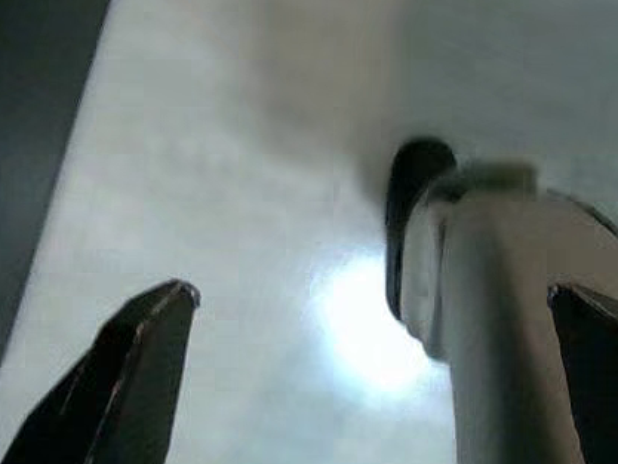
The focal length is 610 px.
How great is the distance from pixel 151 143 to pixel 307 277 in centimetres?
20.0

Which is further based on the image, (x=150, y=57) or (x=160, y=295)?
(x=150, y=57)

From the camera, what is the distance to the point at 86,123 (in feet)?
1.92

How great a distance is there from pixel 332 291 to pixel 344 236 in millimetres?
57

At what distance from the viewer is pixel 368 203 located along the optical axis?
23.27 inches

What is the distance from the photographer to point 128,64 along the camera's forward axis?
572mm

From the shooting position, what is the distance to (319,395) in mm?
629

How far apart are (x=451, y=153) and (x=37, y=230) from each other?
40.5 cm

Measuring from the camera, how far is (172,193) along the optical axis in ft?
1.95

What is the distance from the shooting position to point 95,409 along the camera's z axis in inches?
3.05

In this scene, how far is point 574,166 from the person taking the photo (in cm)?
57.1

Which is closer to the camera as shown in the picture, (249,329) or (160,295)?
(160,295)

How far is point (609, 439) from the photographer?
3.60 inches

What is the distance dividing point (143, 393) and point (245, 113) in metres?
0.51

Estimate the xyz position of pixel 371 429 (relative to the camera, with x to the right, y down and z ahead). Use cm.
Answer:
(6.5, 20.7, 63.6)

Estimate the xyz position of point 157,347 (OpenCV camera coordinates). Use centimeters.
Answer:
(-2.3, 1.8, 9.4)

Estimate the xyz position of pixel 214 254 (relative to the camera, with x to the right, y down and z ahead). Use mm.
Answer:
(-94, 22, 605)

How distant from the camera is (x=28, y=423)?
7.7 cm

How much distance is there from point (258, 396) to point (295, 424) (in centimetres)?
5.0

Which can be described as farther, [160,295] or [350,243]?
[350,243]

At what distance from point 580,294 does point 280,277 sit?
510 mm
